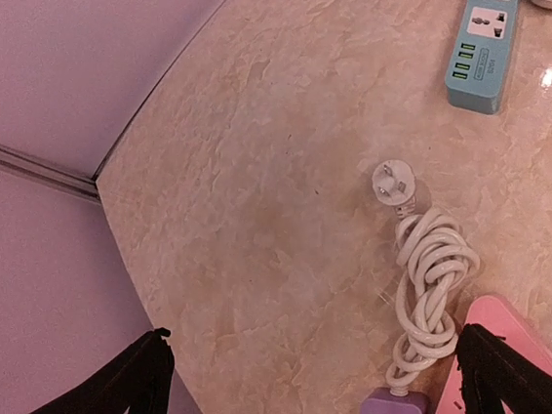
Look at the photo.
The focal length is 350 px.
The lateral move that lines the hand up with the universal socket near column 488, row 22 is 0.16m right.
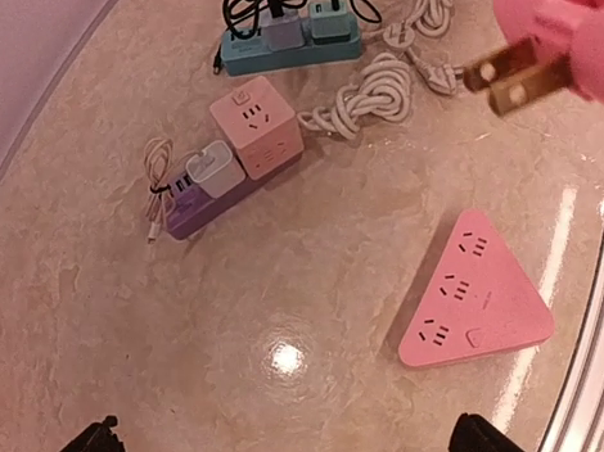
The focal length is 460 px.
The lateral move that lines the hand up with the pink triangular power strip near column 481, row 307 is 0.17m right.
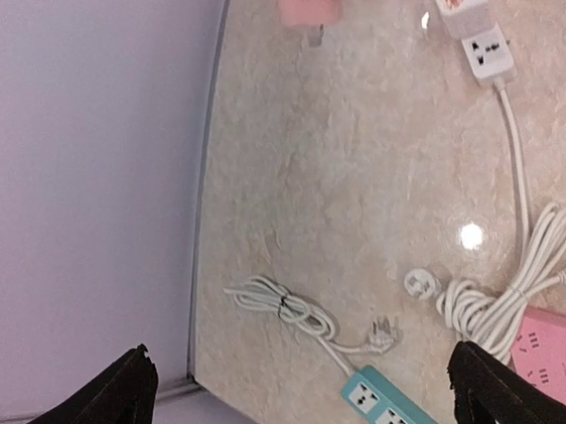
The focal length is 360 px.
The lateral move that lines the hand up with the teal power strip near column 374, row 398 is 0.10m right.
